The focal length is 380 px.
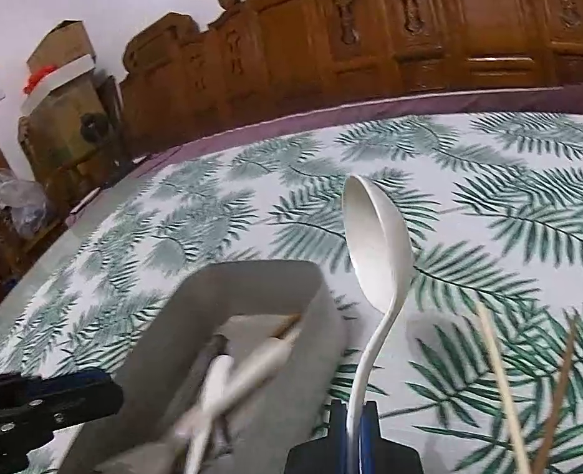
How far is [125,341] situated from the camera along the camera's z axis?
35.4 centimetres

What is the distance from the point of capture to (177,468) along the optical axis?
20.3 centimetres

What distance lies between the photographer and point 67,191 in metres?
1.713

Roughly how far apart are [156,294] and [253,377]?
0.214m

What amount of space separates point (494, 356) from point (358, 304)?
10.7 centimetres

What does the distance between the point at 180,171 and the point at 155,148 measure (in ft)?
4.023

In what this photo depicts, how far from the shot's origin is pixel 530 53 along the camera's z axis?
0.892 metres

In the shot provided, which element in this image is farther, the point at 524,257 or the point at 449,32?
the point at 449,32

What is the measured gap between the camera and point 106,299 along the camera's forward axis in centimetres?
44.8

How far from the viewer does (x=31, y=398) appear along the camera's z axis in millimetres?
143

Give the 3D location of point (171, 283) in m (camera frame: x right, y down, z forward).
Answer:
(-0.133, 0.046, 0.408)

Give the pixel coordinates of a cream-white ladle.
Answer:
(377, 236)

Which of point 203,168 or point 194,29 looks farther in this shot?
point 194,29

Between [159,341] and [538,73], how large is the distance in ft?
3.862

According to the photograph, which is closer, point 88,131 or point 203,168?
point 203,168

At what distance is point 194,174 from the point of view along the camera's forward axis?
74.3 centimetres

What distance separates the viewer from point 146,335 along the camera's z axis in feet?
0.816

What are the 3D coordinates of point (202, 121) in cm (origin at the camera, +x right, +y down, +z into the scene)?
(-40.6, -52.9, 166.2)
